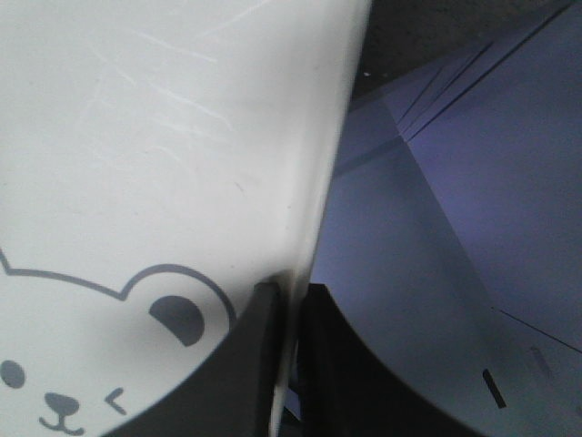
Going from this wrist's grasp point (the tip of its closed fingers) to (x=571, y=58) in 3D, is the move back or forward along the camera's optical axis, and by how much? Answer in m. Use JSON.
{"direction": "forward", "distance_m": 0.235}

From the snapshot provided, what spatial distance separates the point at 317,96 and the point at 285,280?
51mm

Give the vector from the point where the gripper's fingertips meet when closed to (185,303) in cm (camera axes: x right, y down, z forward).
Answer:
(-3.0, 0.0, 1.1)

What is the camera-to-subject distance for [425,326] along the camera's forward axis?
1.086m

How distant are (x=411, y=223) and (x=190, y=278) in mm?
982

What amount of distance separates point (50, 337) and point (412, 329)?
1051 mm

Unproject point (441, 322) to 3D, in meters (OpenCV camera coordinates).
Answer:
(0.369, 0.292, 1.087)

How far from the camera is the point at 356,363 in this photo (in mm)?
79

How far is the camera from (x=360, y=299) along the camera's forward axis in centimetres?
107.3

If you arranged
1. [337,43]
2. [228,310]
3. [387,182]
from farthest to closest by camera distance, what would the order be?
[387,182]
[228,310]
[337,43]

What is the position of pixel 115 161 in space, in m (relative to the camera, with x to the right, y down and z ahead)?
(-0.048, -0.011, 0.125)

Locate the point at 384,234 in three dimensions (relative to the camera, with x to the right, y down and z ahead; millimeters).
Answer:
(225, 77, 1055)

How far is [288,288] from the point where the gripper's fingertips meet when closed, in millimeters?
7

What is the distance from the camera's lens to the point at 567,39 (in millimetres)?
351

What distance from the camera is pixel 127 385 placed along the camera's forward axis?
0.460ft

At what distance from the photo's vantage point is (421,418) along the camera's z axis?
0.062 meters

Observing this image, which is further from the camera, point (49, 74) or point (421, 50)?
point (421, 50)

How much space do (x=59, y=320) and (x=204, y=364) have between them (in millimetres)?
81

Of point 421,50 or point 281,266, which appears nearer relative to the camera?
point 281,266

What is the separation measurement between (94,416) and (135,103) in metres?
0.101

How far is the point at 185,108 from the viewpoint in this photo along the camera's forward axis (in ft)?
0.383

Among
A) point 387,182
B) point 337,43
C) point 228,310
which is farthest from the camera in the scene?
point 387,182

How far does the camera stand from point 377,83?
0.734ft

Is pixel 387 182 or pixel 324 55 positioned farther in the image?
pixel 387 182

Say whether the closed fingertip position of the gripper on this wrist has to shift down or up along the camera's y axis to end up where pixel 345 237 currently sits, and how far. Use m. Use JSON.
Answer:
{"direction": "down", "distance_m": 0.053}

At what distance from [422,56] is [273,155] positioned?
0.122 metres

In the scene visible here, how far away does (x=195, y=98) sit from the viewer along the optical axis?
0.116m
